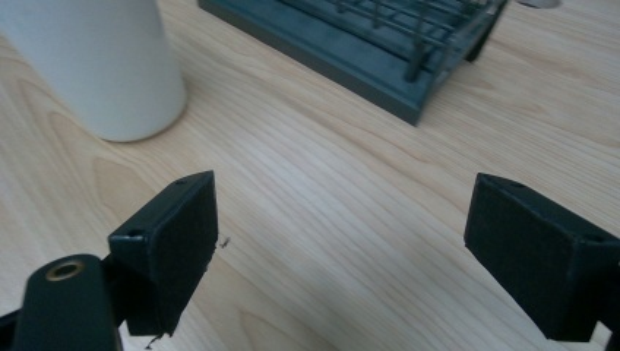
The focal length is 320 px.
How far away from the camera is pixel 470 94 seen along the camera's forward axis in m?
0.223

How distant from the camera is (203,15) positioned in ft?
0.922

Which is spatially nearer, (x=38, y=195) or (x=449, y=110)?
(x=38, y=195)

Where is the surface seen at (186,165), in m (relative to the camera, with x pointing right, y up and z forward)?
(-0.071, 0.005, 0.184)

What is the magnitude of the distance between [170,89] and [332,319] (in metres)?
0.153

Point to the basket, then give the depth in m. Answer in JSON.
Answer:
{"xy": [380, 44], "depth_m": 0.218}

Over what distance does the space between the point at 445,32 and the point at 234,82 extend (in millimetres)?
145

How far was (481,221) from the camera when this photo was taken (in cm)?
8.8

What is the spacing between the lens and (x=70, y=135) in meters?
0.197

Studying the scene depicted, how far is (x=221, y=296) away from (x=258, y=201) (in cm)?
5.1

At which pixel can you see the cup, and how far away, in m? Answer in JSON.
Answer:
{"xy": [94, 62], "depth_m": 0.148}

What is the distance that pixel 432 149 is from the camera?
0.192 metres

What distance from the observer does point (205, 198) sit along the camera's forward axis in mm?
86

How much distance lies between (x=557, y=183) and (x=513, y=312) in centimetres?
8.5

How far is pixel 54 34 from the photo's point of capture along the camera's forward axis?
0.440ft

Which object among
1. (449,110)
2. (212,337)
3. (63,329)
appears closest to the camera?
(63,329)

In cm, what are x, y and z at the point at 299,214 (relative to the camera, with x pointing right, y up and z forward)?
(-0.5, -2.0, 16.6)

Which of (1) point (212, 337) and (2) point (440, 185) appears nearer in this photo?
(1) point (212, 337)

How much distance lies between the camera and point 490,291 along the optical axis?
14.5 cm
